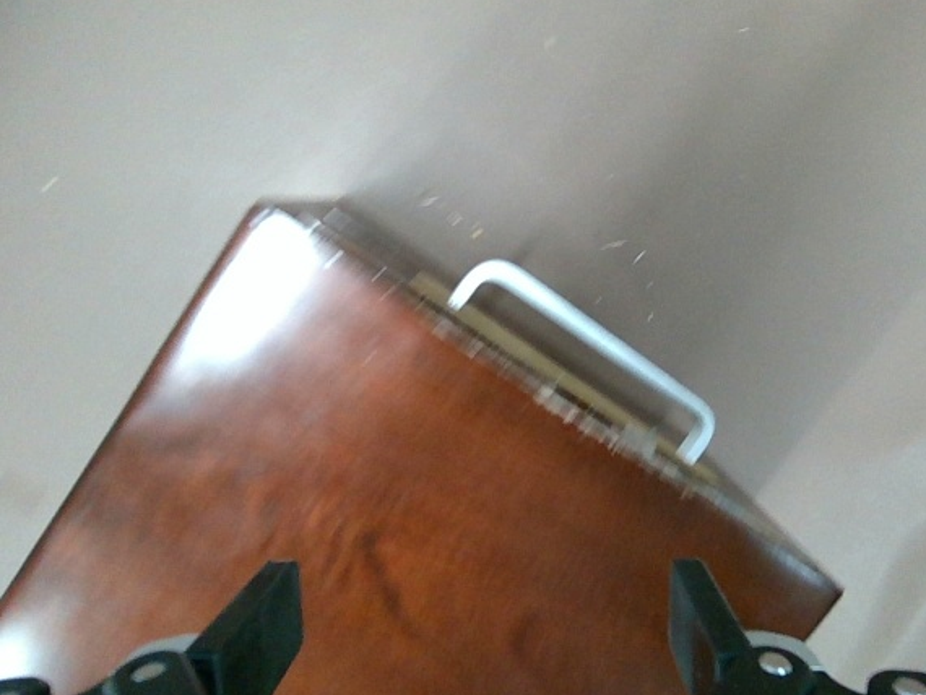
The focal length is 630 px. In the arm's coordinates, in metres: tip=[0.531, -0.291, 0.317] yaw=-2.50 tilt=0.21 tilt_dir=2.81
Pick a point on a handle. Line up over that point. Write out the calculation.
Handle: at (510, 276)
Going straight down, the gripper lands at: (469, 422)
Error right in the picture ≈ 0.039 m
Error up in the picture ≈ 0.032 m
Picture right, in the arm's axes = (cos(yaw), sin(yaw)) = (cos(-2.50), sin(-2.50)) = (-0.801, -0.598)
Picture up, in the arm's axes = (-sin(yaw), cos(yaw)) = (0.598, -0.801)
Move = error right × picture right + error up × picture up = 0.039 × (-0.801, -0.598) + 0.032 × (0.598, -0.801) = (-0.012, -0.049) m
New position = tip + move = (0.531, -0.291) + (-0.012, -0.049) = (0.519, -0.340) m
Length of the move = √((-0.012)² + (-0.049)²) = 0.050 m
Lined up to begin with (within 0.02 m)? 0.050 ≥ 0.02, so no
